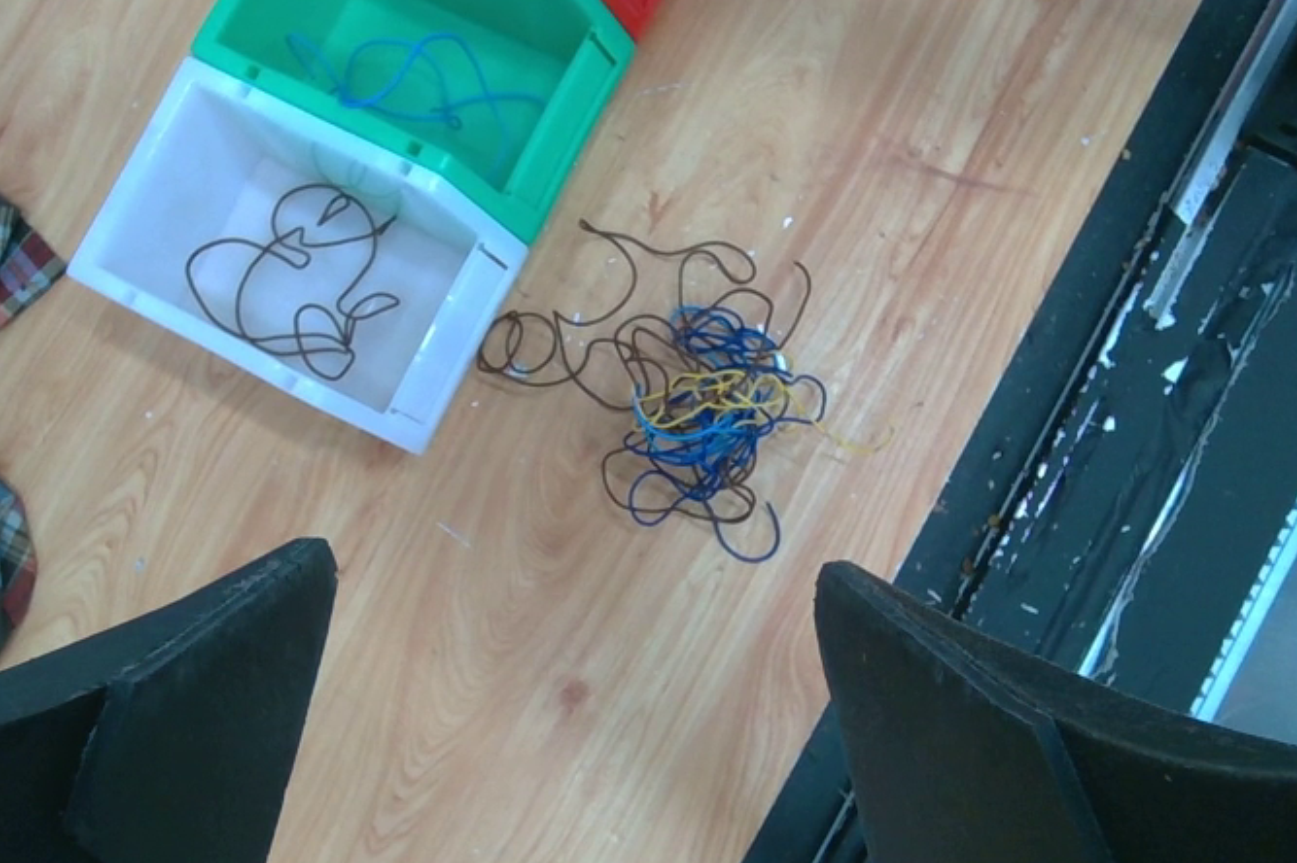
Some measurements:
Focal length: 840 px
Not the pixel distance, the real one: how far is the green plastic bin at x=315, y=43 from the white plastic bin at x=230, y=150?
Options: 8.4 centimeters | 4.1 centimeters

8.4 centimeters

Before I pick it up, is the white plastic bin at x=230, y=150 wider than 8.6 centimeters?
Options: Yes | No

Yes

Estimate the physical length of the white plastic bin at x=230, y=150 from the picture.
Options: 18.6 centimeters | 26.0 centimeters

18.6 centimeters

How far is the green plastic bin at x=315, y=43 from me, looking through this camera?
Options: 46.9 centimeters | 26.9 centimeters

46.9 centimeters

